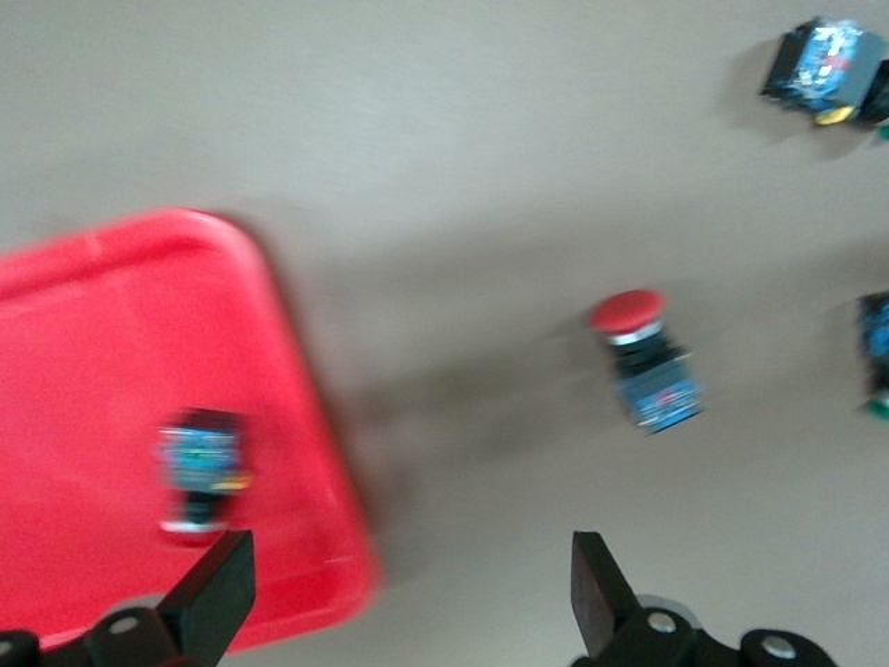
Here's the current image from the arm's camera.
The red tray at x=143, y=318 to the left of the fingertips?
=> Yes.
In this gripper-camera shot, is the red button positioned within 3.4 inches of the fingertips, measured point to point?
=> No.
